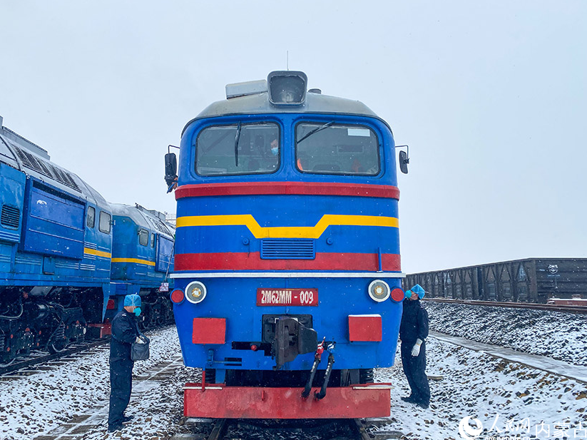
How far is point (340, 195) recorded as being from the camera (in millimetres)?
5136

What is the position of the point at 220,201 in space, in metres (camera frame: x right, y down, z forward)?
(-0.79, -0.20, 5.11)

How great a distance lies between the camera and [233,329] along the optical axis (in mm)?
4849

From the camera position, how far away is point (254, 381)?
533cm

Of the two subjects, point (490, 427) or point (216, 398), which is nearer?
point (216, 398)

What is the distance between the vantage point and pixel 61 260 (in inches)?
369

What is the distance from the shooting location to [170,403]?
249 inches

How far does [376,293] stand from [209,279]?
1754mm

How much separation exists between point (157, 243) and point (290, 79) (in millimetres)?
12942

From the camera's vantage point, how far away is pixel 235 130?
17.8ft

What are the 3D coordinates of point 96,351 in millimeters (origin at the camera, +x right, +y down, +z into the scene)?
(-4490, 3008, 10811)

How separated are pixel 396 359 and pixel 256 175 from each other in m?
7.08

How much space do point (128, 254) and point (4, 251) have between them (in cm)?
711

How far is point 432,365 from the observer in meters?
9.73

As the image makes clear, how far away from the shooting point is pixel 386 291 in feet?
16.4

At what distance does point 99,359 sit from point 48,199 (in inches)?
136

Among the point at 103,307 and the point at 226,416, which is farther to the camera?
the point at 103,307

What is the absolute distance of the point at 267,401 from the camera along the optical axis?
4.63m

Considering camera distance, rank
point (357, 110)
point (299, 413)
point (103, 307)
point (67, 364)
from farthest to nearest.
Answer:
point (103, 307)
point (67, 364)
point (357, 110)
point (299, 413)

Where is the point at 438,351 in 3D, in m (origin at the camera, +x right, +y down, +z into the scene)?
(3.33, 3.02, 10.95)

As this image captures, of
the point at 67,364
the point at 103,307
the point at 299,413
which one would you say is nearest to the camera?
the point at 299,413

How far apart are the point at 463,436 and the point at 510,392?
1.71 m

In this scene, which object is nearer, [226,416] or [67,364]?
[226,416]
